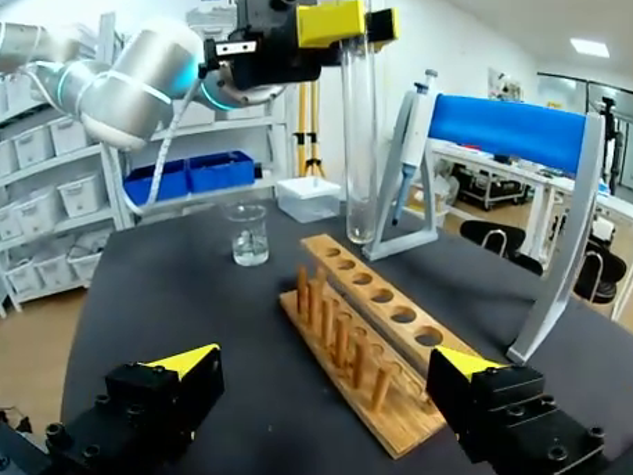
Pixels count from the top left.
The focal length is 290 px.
Straight-line distance, point (x=274, y=49) to the blue stand at (x=510, y=132): 26.2 centimetres.
The range from the camera to point (x=169, y=391) is 6.2 centimetres.
The blue stand at (x=510, y=132) lies at roughly 26.2 centimetres from the camera.
The scene depth at point (x=396, y=429) is 18.9 centimetres.
Point (x=263, y=39) sits 17.8 centimetres from the camera.
